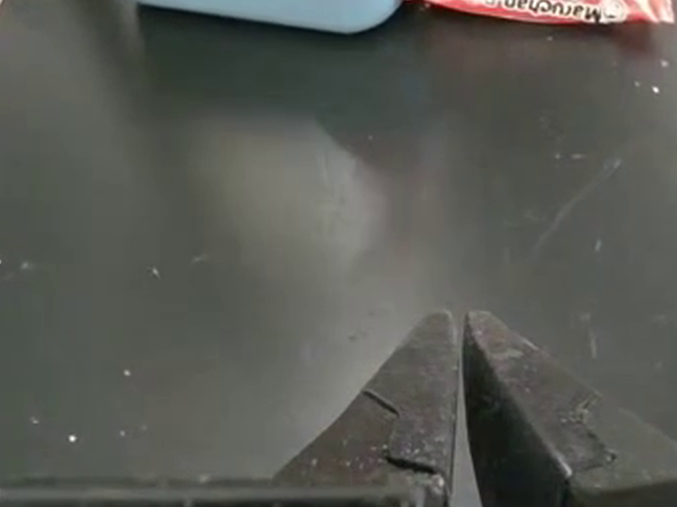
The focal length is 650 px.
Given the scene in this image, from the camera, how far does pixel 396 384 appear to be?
0.078 meters

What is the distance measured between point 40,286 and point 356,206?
140mm

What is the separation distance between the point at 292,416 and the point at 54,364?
10.0 cm

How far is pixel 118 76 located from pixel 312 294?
0.620ft

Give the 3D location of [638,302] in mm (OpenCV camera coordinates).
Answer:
(118, 19, 246)

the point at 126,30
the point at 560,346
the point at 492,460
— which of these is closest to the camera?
the point at 492,460

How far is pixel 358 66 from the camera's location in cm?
34.9

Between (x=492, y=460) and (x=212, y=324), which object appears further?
(x=212, y=324)

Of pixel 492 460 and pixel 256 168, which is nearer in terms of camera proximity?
pixel 492 460

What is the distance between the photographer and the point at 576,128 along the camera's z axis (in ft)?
0.990

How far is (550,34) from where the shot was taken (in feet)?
1.125

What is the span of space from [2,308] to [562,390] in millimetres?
274

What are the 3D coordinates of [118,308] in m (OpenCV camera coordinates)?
(-0.090, 0.023, 0.282)

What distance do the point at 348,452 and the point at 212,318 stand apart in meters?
0.215

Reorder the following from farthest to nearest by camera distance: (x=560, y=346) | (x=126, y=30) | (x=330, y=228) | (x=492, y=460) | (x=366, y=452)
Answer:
(x=126, y=30) > (x=330, y=228) > (x=560, y=346) > (x=492, y=460) > (x=366, y=452)

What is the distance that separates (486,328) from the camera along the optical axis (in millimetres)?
96

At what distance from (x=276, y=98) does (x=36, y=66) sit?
0.488 feet

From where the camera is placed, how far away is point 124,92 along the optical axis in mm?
364

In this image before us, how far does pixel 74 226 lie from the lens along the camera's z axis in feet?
1.025

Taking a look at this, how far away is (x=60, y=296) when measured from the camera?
29.1cm

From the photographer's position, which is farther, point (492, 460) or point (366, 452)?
point (492, 460)

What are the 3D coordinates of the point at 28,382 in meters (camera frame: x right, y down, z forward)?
(-0.120, 0.050, 0.268)

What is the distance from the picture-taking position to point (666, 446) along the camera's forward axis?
0.203ft
